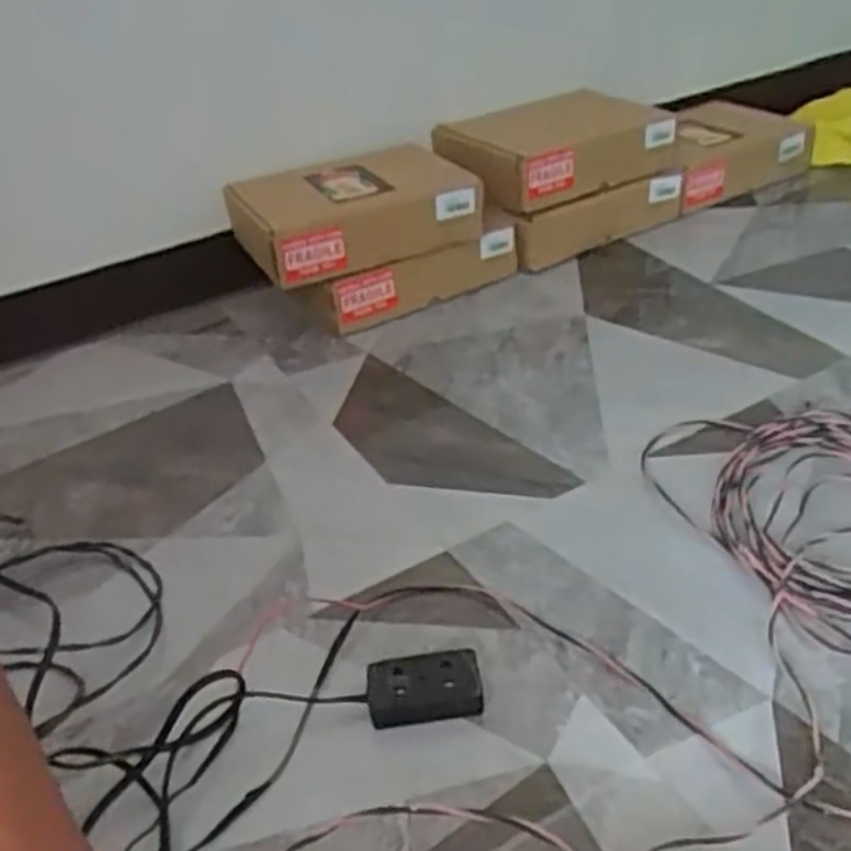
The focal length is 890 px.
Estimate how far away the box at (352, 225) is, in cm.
110.6
